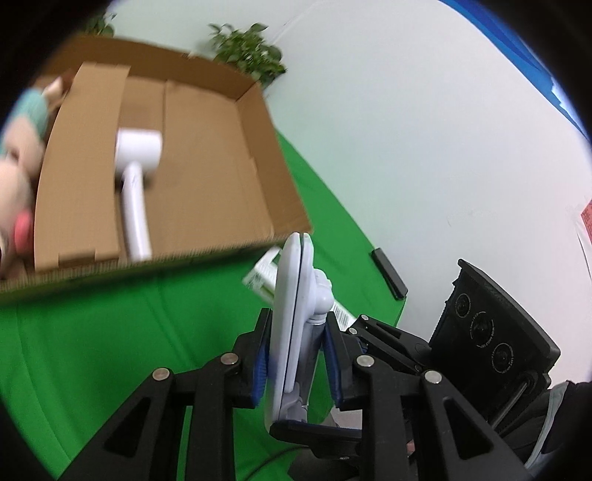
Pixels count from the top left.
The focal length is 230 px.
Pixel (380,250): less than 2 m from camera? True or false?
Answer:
True
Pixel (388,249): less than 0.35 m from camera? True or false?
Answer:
False
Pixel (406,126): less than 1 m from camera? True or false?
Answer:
True
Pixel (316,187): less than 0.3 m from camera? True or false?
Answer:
False
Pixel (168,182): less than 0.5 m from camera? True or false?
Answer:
True
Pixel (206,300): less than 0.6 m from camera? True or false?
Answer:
True
